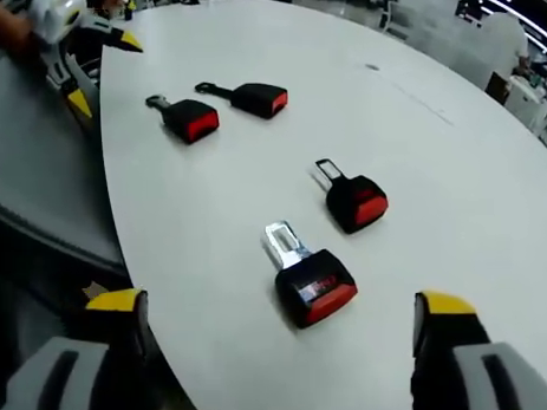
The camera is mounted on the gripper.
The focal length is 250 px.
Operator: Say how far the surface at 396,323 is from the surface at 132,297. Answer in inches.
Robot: 7.6
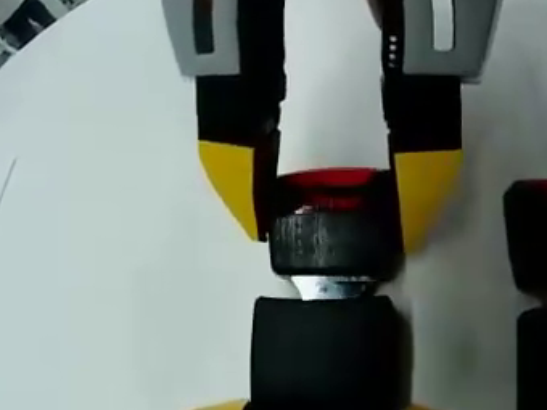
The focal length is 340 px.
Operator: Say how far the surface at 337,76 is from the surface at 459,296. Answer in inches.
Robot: 5.6
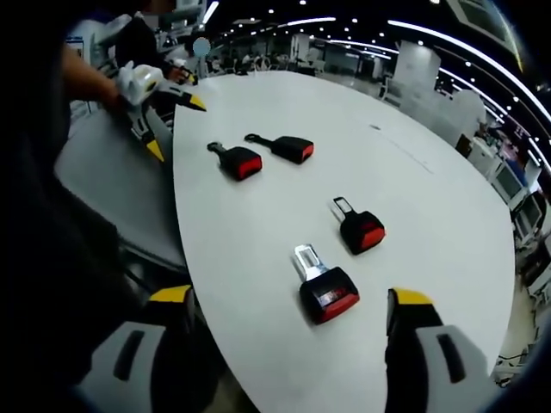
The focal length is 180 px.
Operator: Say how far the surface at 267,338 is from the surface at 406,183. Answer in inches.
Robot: 15.0
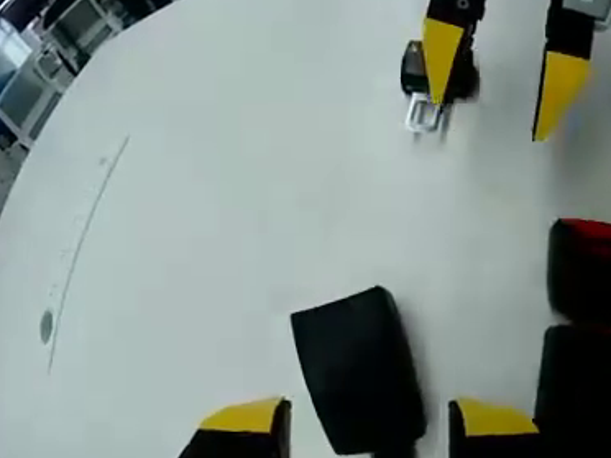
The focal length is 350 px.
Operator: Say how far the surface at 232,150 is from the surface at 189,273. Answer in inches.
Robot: 4.1
